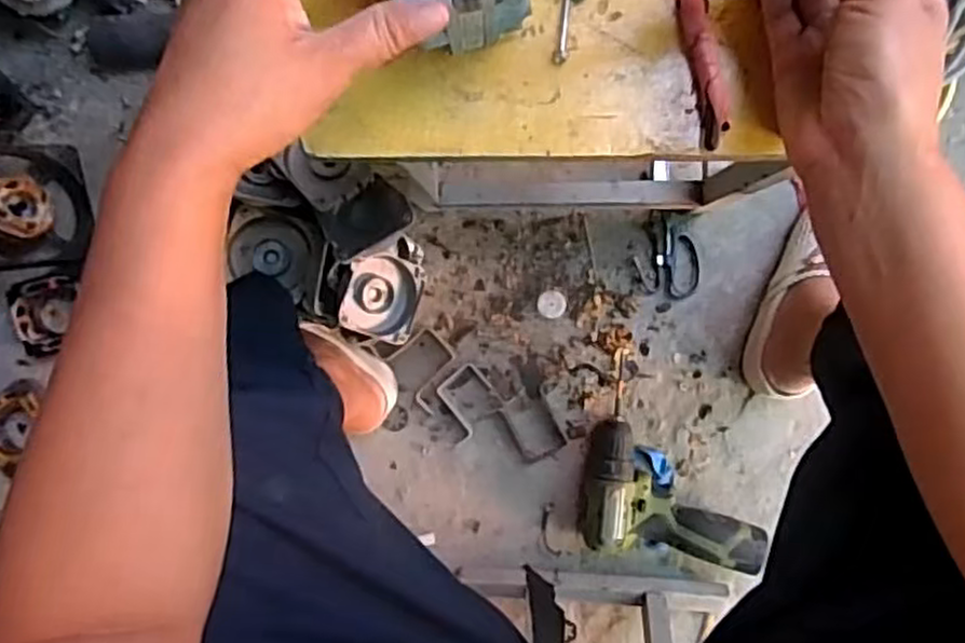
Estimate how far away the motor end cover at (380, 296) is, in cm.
78.3
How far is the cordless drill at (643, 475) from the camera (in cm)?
83.0
